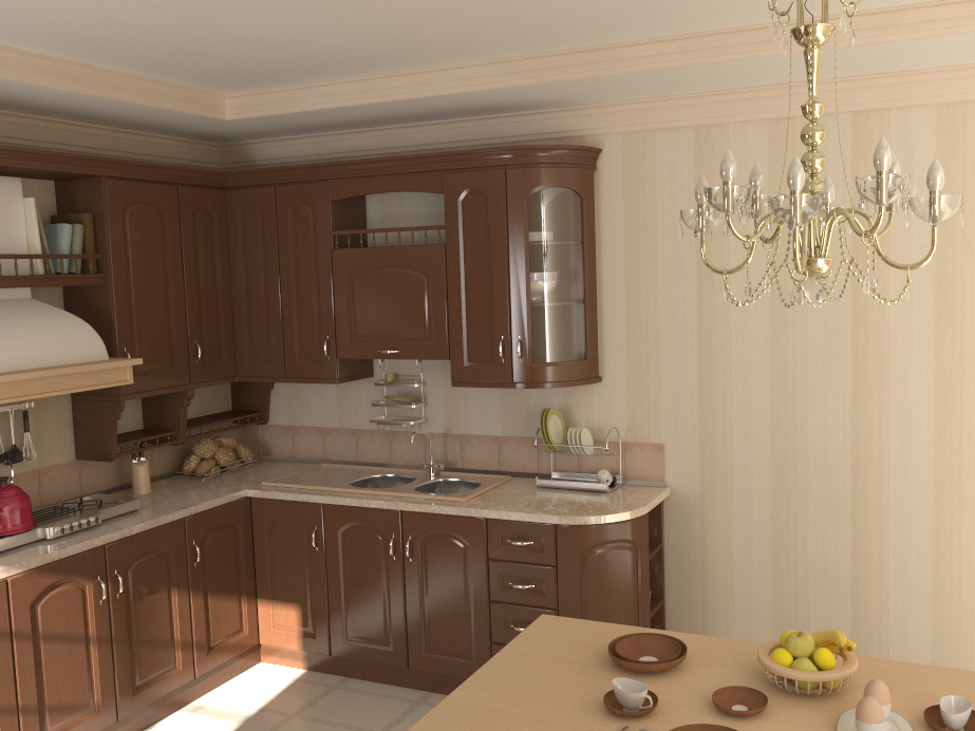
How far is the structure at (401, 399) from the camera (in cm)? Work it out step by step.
Opposite edges: (415, 360), (415, 430)
Real span: about 34.1 cm
Span in the image = 430 - 360 = 70 px
Focal length: about 940 px
Depth = focal length * real span / span in the image = 940 * 34.1 / 70 = 457.9 cm
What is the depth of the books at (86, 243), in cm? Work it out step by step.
Opposite edges: (83, 212), (83, 272)
Real span: about 25.7 cm
Span in the image = 272 - 212 = 60 px
Depth = focal length * real span / span in the image = 940 * 25.7 / 60 = 402.6 cm
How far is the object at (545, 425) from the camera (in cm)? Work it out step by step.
Opposite edges: (545, 407), (547, 446)
Real span: about 17.4 cm
Span in the image = sqrt((547 - 545)^2 + (446 - 407)^2) = 39 px
Depth = focal length * real span / span in the image = 940 * 17.4 / 39 = 419.4 cm
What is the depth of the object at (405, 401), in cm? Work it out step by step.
Opposite edges: (384, 399), (421, 400)
Real span: about 17.7 cm
Span in the image = sqrt((421 - 384)^2 + (400 - 399)^2) = 37 px
Depth = focal length * real span / span in the image = 940 * 17.7 / 37 = 449.7 cm
